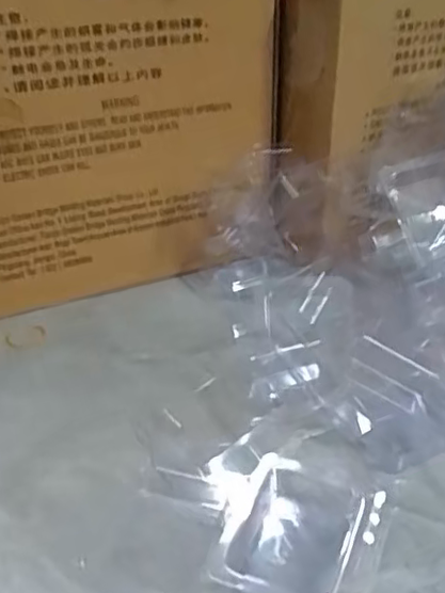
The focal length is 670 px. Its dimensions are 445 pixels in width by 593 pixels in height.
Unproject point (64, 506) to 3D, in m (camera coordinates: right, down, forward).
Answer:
(-0.095, 0.128, 0.417)

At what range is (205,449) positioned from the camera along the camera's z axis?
0.451 metres

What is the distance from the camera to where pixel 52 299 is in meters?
0.601

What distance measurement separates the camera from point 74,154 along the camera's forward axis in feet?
1.777

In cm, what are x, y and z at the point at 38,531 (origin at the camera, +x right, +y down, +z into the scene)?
(-10.6, 13.8, 40.2)

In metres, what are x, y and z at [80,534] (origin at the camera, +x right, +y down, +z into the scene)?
(-0.082, 0.139, 0.397)

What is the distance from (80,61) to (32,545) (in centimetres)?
33.6

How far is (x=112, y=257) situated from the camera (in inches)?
23.63

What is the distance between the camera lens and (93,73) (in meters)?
0.515

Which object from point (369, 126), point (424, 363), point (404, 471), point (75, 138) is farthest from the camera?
point (369, 126)

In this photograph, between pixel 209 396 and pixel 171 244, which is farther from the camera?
pixel 171 244

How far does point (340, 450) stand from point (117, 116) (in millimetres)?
310

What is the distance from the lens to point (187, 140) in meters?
0.575

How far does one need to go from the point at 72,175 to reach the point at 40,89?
0.073 meters

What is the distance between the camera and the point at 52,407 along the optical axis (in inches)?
19.38

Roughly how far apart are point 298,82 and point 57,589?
0.425 meters

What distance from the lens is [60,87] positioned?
511mm

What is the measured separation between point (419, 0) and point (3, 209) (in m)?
0.380

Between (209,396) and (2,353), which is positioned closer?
(209,396)

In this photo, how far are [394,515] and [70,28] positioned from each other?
1.316 ft

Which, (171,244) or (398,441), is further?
(171,244)

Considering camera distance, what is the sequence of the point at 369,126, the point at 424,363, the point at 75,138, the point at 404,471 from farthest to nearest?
the point at 369,126, the point at 75,138, the point at 424,363, the point at 404,471
